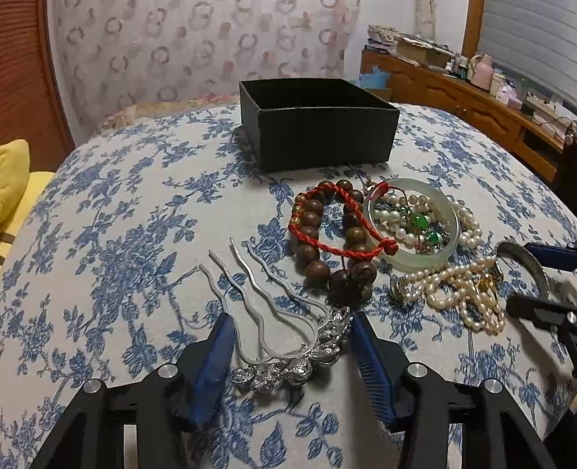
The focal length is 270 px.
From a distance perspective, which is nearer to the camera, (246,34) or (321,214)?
(321,214)

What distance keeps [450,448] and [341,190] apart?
0.16 m

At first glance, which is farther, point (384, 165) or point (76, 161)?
point (76, 161)

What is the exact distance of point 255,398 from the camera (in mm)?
102

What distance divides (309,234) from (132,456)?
0.15 meters

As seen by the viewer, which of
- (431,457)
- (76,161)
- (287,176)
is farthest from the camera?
(76,161)

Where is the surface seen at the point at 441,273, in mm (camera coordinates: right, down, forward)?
(96, 23, 148)

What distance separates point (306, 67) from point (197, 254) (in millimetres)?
2198

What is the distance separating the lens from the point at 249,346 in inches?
4.75

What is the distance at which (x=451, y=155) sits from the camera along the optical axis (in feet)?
0.94

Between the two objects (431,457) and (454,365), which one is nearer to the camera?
(431,457)

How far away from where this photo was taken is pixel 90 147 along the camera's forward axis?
0.989 ft

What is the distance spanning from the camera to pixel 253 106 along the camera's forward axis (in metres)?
0.21

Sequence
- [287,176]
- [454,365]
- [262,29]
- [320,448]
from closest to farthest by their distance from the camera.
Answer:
[320,448] < [454,365] < [287,176] < [262,29]

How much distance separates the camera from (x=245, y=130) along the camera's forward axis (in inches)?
11.19

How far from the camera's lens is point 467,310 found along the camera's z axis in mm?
133

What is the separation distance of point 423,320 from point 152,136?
351mm

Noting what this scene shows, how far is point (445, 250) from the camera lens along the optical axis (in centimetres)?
15.7

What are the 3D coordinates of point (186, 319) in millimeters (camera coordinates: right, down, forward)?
(-54, 44, 129)

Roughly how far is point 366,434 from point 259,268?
10.5 centimetres

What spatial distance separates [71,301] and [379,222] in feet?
0.72

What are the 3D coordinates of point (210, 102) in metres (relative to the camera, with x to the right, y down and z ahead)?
(-0.399, -0.677, 1.225)

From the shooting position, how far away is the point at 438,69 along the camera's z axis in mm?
1324
